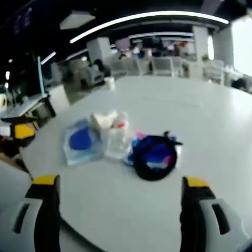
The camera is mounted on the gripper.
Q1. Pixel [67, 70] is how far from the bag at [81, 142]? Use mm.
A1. 5821 mm

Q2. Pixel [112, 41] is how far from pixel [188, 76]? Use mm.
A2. 4213 mm

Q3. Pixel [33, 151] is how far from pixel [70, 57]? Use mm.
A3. 5834 mm

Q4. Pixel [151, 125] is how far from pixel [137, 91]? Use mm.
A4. 356 mm

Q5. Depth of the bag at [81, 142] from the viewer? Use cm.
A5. 33.6 cm

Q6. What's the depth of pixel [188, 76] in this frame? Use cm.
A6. 240.0 cm

